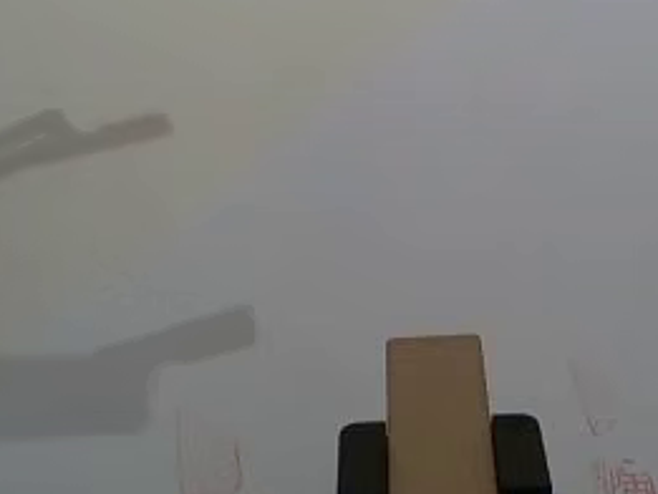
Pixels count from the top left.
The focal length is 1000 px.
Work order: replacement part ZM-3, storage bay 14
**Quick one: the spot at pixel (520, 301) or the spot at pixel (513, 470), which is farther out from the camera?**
Probably the spot at pixel (520, 301).

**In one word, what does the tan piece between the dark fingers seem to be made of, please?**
Wood

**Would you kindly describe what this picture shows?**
A tan, rectangular object is between two black jaws at the bottom of the view, in front of a pale grey surface with soft shadows on the left and faint red marks near the bottom.

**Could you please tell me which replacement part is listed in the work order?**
The replacement part listed is ZM-3.

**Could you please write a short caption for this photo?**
A tan block sits between two dark gripper fingers above a pale, shadowed surface.

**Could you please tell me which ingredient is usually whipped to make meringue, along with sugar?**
Egg whites

